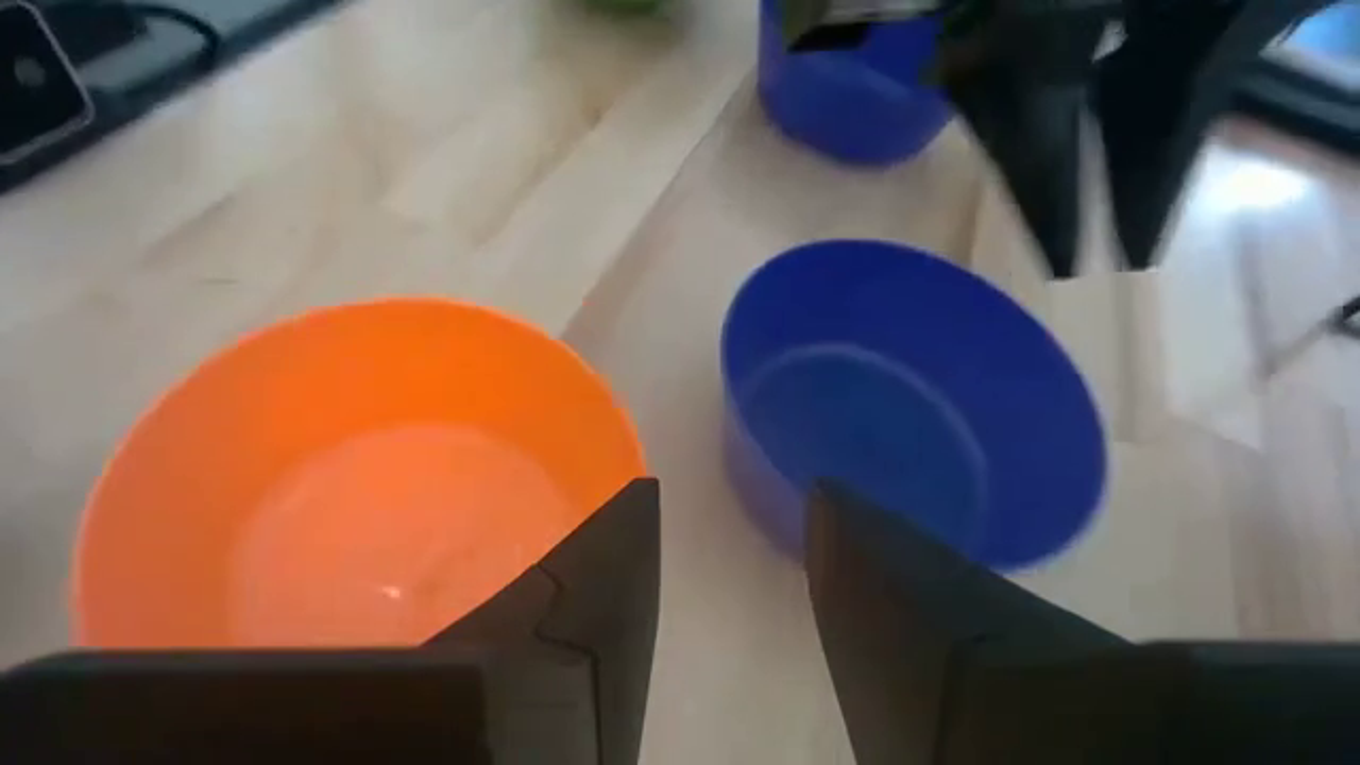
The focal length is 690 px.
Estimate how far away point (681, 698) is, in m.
0.182
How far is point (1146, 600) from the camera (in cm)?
22.6
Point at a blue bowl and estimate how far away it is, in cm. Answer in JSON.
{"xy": [908, 394], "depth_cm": 25.4}
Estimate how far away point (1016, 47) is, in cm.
19.1
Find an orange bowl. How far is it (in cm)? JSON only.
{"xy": [394, 445], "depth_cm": 20.3}
